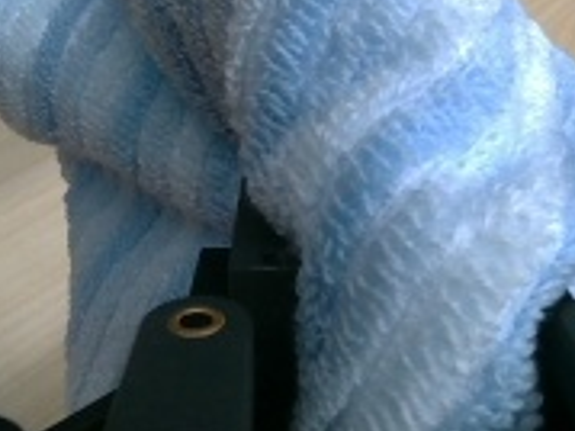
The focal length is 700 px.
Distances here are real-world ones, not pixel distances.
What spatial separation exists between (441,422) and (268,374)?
0.071ft

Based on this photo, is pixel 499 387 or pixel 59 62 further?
pixel 59 62

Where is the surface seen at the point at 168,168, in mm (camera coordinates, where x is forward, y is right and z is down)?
(115, -19, -8)

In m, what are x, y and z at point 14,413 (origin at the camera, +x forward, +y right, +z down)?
(0.279, -0.106, 0.077)

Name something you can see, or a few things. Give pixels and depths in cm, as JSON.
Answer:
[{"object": "towel", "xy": [297, 104], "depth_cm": 8.2}]

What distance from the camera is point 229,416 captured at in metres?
0.061

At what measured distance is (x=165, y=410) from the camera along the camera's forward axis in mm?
62

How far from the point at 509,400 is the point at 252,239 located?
0.034m

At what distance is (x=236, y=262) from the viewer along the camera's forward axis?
8.2cm

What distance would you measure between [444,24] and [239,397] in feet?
0.150

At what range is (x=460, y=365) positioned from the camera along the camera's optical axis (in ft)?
0.234

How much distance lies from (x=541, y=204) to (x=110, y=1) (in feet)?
0.252

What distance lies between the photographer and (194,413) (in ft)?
0.203

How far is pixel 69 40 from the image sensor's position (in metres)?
0.118

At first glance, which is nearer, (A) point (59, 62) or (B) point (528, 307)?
(B) point (528, 307)

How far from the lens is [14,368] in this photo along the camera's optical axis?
0.937ft

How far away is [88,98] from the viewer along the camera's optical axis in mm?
119
